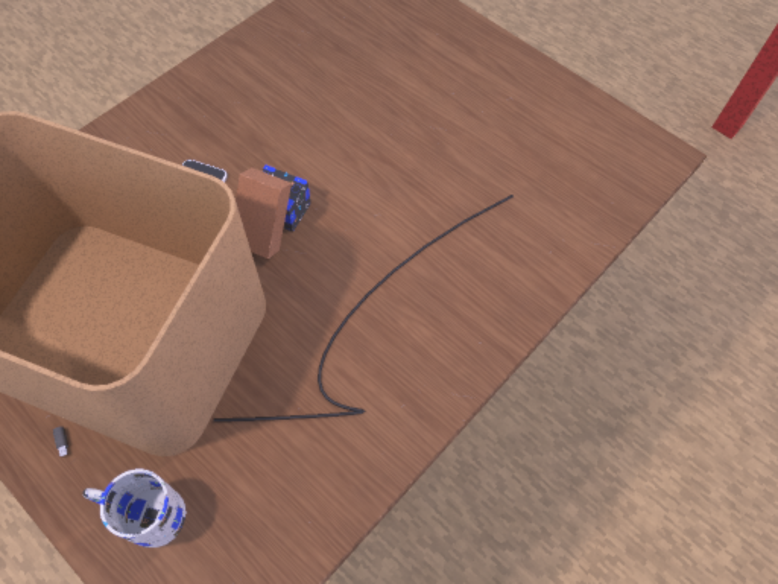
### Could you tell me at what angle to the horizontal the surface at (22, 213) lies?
About 90°

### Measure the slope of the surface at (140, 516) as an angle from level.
About 0°

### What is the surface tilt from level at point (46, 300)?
About 0°

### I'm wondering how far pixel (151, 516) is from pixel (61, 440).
About 15.4 cm

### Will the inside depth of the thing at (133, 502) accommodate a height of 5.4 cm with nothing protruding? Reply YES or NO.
YES

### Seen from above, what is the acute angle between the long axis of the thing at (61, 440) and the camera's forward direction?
About 26°

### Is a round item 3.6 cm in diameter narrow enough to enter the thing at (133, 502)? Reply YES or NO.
YES

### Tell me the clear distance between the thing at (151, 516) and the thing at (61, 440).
About 7.9 cm

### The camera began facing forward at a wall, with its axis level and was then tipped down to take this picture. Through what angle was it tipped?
About 62°

